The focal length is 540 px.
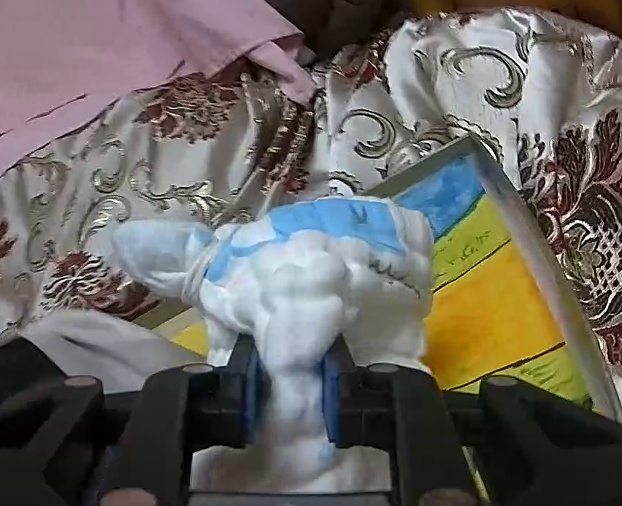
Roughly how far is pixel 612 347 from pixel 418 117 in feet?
0.926

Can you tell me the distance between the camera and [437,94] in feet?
1.315

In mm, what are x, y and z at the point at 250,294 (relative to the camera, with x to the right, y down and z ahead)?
(-15, 11, 138)

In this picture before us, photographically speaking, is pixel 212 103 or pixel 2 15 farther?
pixel 2 15

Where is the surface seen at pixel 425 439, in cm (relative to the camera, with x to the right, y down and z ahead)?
(1.7, 2.7, 7.4)

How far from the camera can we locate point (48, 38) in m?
0.838

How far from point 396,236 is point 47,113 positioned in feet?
2.426

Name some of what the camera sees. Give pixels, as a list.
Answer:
- tray [539, 249]

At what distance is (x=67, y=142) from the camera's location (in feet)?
2.170

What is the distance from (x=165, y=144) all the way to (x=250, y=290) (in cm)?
49.2

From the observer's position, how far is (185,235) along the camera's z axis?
0.156 m

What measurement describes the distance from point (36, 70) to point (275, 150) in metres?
0.557

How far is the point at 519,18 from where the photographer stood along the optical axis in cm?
36.7

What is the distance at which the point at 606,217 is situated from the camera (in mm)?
240

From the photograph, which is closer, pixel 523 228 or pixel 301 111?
pixel 523 228

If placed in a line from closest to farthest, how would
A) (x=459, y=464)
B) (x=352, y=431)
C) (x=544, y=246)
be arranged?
(x=459, y=464) → (x=352, y=431) → (x=544, y=246)

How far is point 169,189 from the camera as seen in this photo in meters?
0.563

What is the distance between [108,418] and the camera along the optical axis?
3.36 inches
